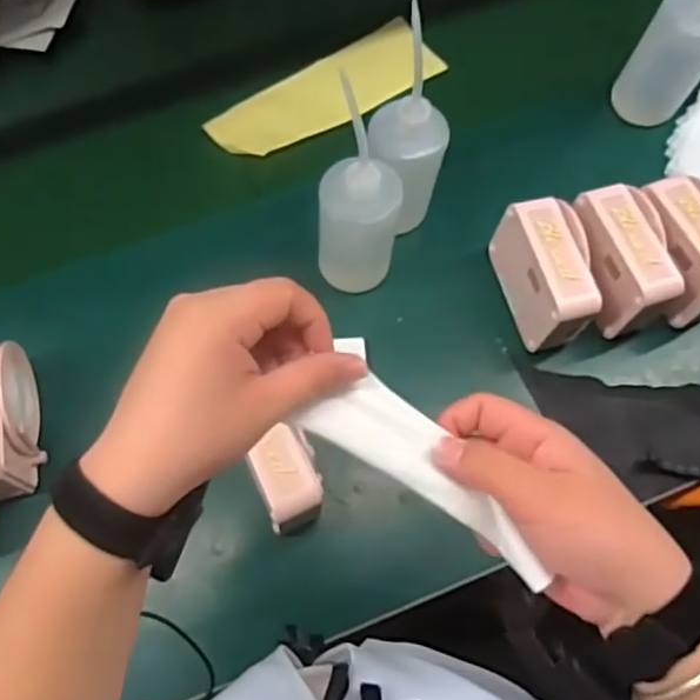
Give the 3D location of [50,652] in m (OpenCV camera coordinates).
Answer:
(-0.137, 0.138, 0.317)

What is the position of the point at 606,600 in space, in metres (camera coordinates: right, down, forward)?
(0.122, 0.120, 0.358)

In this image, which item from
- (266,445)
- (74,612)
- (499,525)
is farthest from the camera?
(266,445)

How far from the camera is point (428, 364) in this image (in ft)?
2.36

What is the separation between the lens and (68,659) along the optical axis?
31.9 centimetres

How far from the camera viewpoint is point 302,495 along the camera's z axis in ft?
1.89

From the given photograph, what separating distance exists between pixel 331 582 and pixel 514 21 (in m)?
0.67

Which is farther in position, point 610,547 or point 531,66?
point 531,66

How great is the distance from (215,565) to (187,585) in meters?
0.03

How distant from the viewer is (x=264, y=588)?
0.65 meters

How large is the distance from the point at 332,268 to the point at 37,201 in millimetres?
391

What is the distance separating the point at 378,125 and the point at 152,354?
0.39m

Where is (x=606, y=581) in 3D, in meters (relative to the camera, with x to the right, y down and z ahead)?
(0.119, 0.108, 0.348)

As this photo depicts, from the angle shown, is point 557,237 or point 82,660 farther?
point 557,237

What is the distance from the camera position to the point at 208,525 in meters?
0.64

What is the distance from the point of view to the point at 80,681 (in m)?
0.32

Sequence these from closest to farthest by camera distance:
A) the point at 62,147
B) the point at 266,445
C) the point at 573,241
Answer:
the point at 266,445
the point at 573,241
the point at 62,147

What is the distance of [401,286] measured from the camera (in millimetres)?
740

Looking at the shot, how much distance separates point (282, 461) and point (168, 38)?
0.58 m

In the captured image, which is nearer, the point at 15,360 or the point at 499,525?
the point at 499,525

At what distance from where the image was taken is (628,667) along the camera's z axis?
1.199 feet

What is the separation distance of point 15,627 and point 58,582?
0.093ft

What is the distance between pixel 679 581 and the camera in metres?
0.35
